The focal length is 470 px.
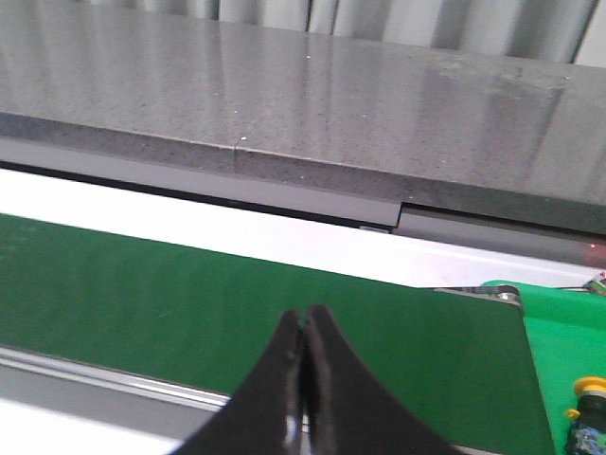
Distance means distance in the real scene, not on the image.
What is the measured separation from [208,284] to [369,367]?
0.157m

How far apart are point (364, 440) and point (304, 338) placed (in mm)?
34

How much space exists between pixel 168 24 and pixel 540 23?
825 mm

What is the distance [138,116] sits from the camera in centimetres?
64.4

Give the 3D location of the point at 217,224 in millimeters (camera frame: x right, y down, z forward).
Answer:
(-109, 10, 612)

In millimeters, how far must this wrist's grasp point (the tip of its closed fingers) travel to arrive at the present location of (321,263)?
441

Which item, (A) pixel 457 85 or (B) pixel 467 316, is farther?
(A) pixel 457 85

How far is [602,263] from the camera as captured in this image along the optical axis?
1.918 ft

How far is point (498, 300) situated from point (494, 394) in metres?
0.103

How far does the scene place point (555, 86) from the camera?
879 millimetres

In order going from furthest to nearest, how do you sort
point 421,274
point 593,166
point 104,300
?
1. point 593,166
2. point 421,274
3. point 104,300

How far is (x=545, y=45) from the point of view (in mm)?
1043

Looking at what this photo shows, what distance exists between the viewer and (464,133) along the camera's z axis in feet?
2.197

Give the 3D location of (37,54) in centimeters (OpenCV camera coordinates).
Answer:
(-45.7, -28.2, 81.9)

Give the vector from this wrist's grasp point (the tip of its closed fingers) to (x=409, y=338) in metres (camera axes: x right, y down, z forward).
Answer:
(0.086, 0.068, 0.265)

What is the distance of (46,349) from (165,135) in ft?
1.055

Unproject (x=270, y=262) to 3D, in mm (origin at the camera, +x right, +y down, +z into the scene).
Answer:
(-28, 44, 446)

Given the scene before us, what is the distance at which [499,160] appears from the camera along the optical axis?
603mm

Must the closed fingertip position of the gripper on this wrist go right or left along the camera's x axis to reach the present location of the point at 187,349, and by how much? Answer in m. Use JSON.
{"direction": "left", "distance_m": 0.090}

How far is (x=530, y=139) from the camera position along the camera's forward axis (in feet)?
2.185

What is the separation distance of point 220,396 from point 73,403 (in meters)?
0.150

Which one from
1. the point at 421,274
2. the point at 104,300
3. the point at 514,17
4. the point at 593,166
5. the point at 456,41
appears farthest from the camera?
the point at 456,41

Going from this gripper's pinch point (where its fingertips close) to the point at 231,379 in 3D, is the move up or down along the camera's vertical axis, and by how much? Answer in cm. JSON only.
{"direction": "down", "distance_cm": 8.7}

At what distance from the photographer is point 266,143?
60.2cm

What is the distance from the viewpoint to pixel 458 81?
0.866m

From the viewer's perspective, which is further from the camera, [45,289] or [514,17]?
[514,17]

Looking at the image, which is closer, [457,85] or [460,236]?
[460,236]
